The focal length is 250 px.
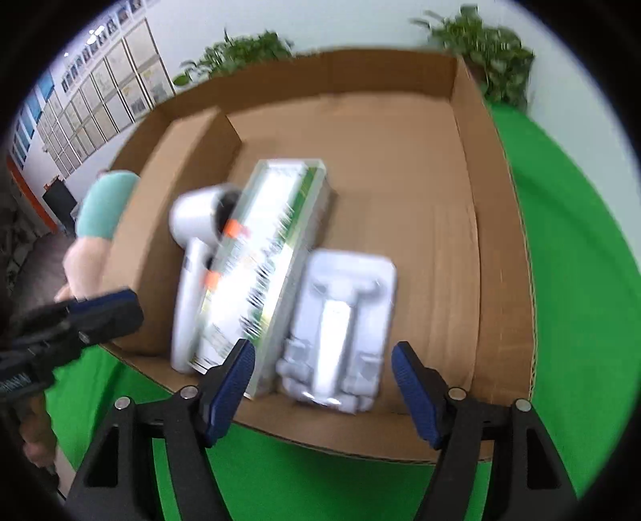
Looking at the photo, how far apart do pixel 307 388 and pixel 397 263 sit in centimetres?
11.1

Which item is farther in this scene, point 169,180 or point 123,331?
point 169,180

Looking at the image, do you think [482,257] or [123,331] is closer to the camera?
[123,331]

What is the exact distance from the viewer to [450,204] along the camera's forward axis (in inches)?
7.23

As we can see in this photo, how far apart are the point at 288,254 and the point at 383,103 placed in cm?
22.9

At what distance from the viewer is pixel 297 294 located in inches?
6.66

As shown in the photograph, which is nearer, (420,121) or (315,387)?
(315,387)

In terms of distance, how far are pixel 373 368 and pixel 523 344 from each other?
9.2 cm

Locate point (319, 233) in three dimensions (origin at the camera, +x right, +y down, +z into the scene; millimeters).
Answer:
(-2, -35, 203)

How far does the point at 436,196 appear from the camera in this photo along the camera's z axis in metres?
0.19

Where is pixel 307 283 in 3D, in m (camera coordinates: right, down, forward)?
(-0.010, 0.006, 0.171)

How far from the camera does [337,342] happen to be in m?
0.15

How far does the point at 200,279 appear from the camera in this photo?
178 mm

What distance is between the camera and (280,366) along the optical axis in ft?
0.50

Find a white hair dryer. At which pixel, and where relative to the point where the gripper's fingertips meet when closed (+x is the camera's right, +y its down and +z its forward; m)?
(192, 257), offset (-0.106, -0.051, 0.052)

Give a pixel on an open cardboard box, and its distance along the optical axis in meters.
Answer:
[401,168], 0.205 meters

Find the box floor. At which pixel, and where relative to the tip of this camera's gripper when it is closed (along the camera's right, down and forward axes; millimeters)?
(421, 209), offset (82, -92, 59)

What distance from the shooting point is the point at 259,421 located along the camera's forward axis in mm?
115

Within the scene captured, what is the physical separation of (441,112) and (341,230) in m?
0.20

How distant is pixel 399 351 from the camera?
0.343 ft
